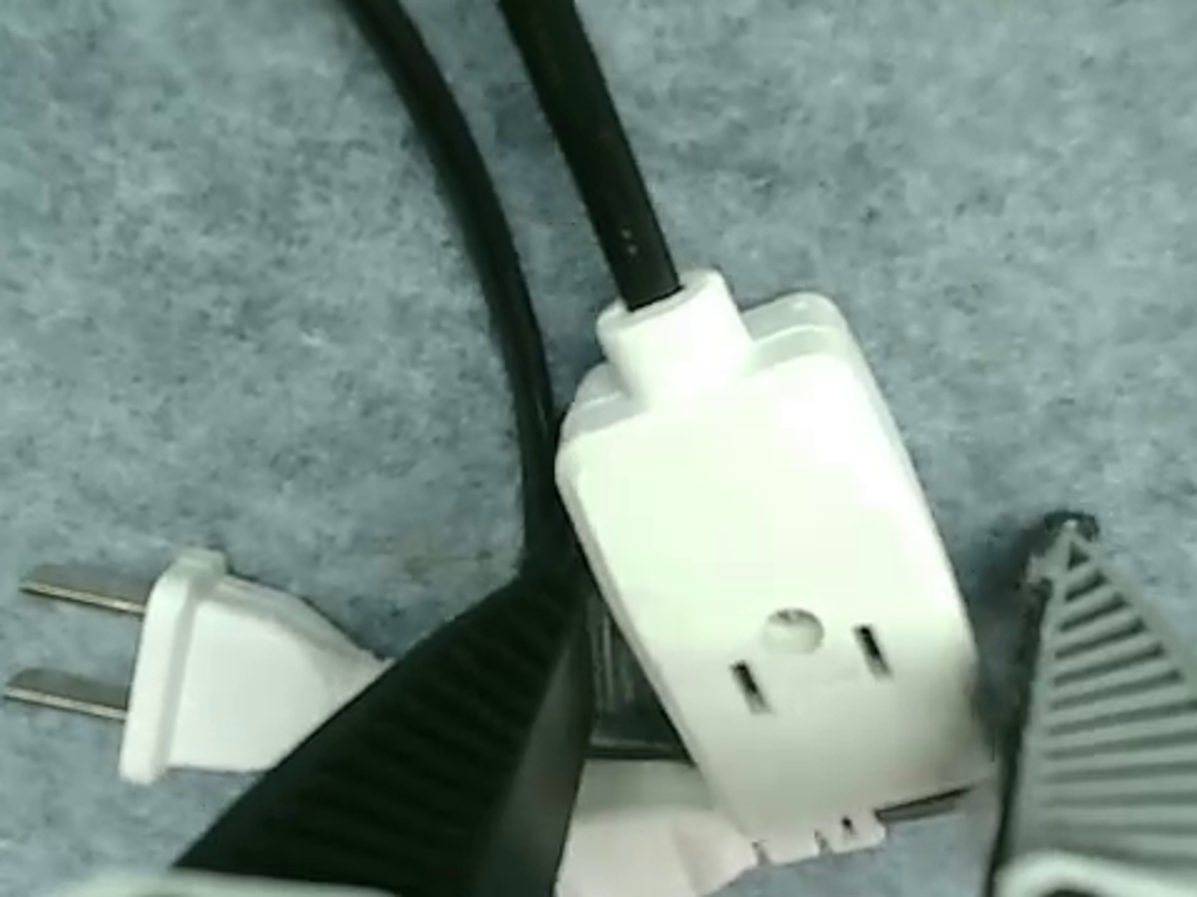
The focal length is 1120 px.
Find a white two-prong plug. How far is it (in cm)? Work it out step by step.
Position in the image: (241, 665)
Endpoints: (123, 740), (235, 577)
Apparent span = sqrt((235 - 123)^2 + (740 - 577)^2) = 198 px
Real span: about 2.1 cm
Distance = focal length * real span / apparent span = 1120 * 2.1 / 198 = 11.9 cm
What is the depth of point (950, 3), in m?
0.094
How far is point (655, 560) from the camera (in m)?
0.100
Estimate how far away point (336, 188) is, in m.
0.105
